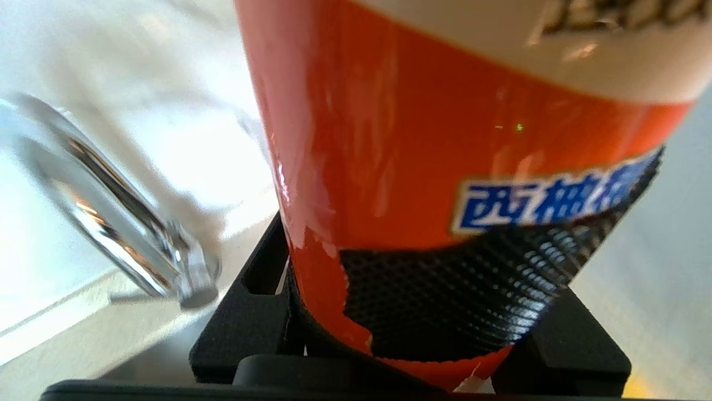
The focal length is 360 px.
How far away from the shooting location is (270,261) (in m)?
0.098

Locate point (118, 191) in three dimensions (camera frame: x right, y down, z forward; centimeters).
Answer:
(-17.1, -0.9, 25.8)

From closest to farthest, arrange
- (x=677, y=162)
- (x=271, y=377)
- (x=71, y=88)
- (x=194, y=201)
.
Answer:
(x=271, y=377) < (x=677, y=162) < (x=71, y=88) < (x=194, y=201)

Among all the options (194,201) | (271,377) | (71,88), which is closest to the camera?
(271,377)

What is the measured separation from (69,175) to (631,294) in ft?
1.569

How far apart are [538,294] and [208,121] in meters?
0.442

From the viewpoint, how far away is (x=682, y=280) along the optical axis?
28.9 cm

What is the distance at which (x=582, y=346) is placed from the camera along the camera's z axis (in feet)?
0.241

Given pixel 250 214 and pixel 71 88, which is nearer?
pixel 71 88

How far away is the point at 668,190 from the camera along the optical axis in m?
0.262

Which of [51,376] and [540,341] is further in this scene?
[51,376]

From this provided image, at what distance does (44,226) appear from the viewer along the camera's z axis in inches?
16.00

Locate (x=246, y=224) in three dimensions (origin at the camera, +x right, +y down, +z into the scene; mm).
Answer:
(-165, 29, 538)

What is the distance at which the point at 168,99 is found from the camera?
398 millimetres

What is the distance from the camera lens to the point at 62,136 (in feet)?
0.816

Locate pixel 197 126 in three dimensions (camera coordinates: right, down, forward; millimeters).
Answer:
(-190, -93, 430)

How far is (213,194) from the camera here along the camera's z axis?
483mm

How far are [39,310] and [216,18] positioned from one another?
0.426m

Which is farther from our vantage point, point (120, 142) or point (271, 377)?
point (120, 142)

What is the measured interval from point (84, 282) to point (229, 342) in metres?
0.521

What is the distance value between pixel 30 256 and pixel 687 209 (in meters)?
0.636

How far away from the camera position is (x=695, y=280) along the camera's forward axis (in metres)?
0.281

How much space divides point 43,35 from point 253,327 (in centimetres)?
39.1
